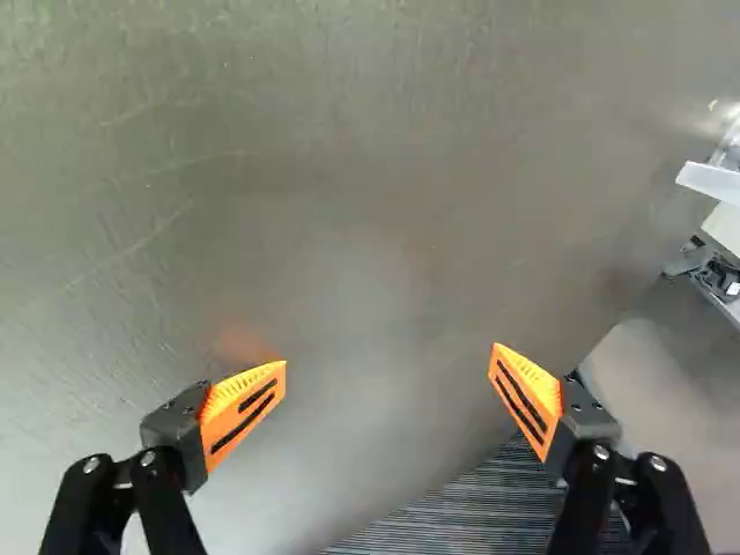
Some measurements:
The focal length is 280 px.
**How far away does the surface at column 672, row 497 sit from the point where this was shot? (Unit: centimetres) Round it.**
9 centimetres.

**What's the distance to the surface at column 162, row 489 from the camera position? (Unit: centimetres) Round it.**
9 centimetres.

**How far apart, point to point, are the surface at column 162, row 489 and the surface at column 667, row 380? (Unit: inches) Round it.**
48 inches.

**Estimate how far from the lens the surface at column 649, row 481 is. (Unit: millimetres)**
93 millimetres.

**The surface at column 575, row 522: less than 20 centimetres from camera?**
Yes.

